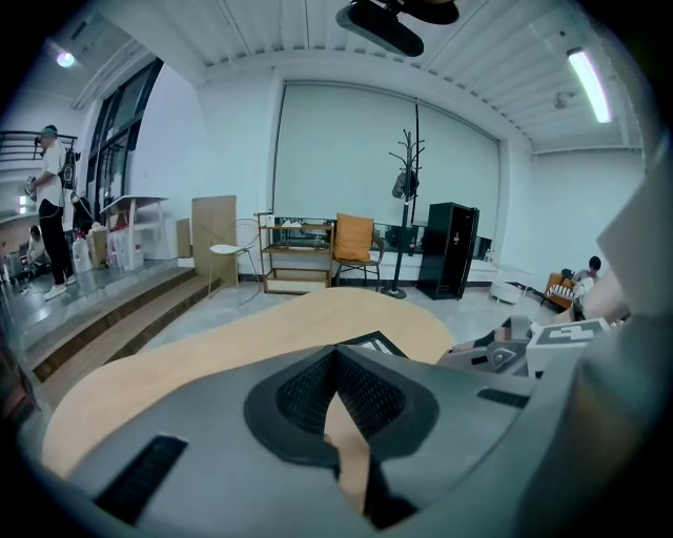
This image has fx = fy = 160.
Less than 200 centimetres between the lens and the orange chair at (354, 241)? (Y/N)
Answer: Y
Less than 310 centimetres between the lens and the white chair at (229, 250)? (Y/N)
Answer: Y
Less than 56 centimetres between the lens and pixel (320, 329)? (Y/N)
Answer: Y
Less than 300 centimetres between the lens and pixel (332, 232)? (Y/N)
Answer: Y
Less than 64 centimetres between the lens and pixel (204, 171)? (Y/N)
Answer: N
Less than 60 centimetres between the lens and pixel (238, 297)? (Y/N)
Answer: N
